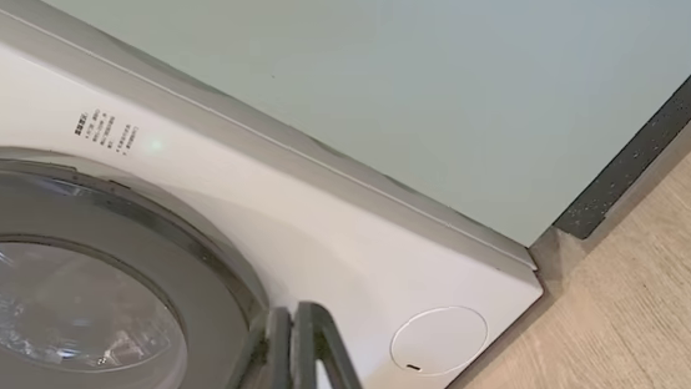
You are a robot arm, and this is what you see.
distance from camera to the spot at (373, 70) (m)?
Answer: 0.514 meters from the camera.
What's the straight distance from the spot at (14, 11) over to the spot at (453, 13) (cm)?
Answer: That's roughly 34.2 centimeters.
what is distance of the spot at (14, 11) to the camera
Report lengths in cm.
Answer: 44.8 centimeters.
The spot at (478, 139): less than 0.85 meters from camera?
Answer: Yep
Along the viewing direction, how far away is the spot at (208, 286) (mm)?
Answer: 557 millimeters.
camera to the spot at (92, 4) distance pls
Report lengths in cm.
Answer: About 44.7 centimeters from the camera.
